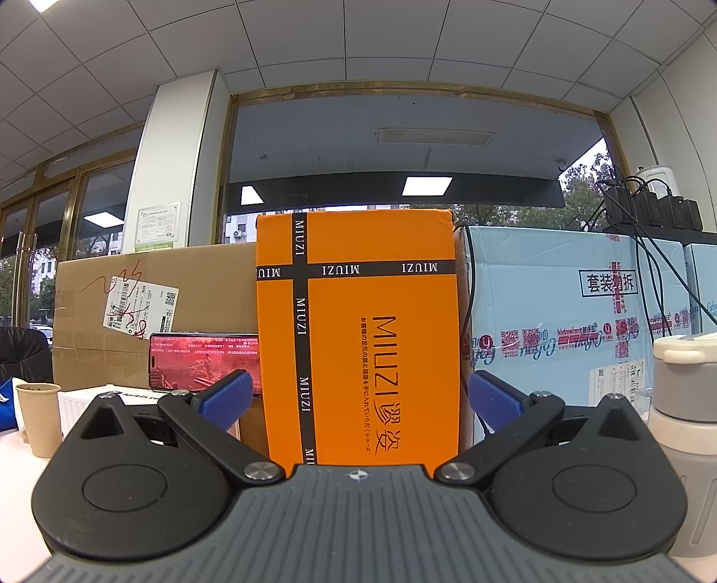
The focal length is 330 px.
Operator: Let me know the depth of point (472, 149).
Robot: about 128.8 inches
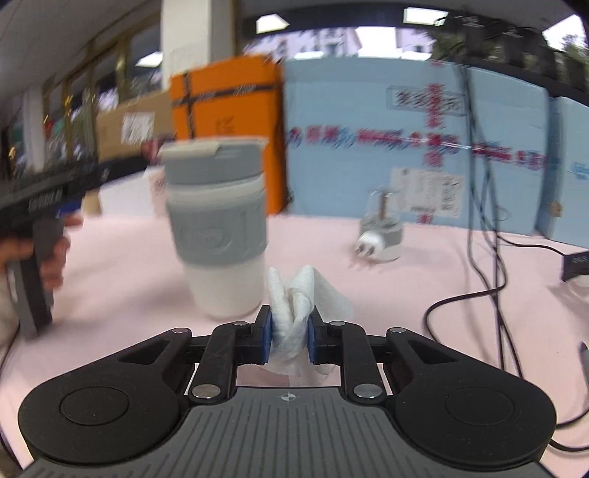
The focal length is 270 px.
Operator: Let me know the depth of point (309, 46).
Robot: about 117.9 inches
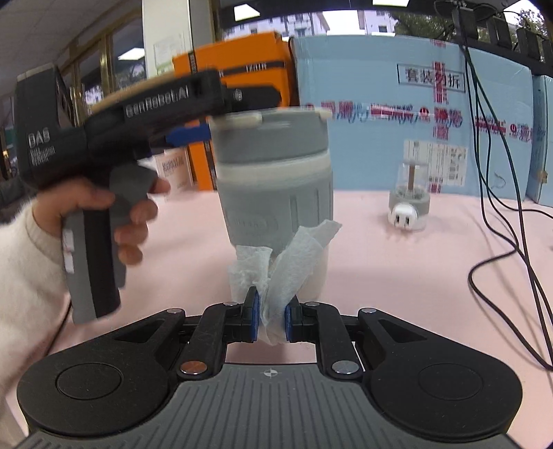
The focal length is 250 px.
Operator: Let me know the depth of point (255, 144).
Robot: about 5.7 inches
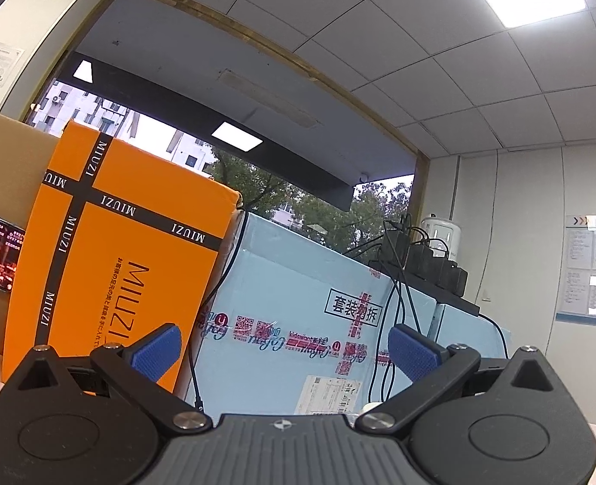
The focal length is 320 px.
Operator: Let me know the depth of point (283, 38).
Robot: about 84.9 inches
